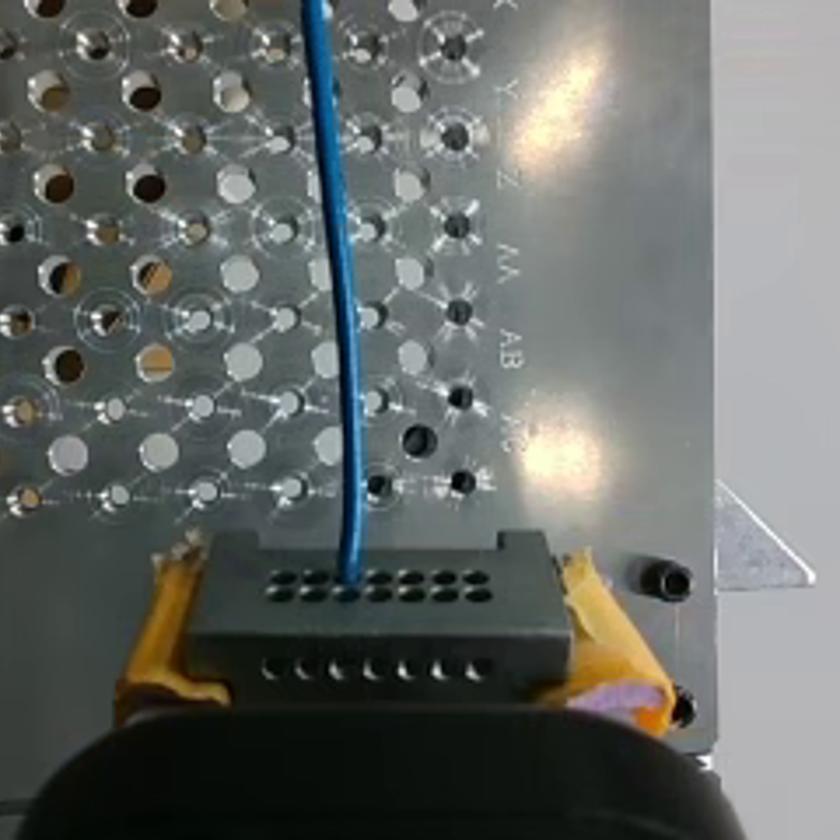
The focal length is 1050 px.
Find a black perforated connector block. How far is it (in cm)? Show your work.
Position in the image: (449, 631)
Edge pixels: (194, 617), (565, 617)
Apparent size = 565 - 194 = 371 px
Real size: about 3.9 cm
Depth = focal length * real size / apparent size = 1050 * 3.9 / 371 = 11.0 cm
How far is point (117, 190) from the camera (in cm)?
23.6
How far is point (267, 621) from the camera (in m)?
0.112
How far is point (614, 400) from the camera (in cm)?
25.1
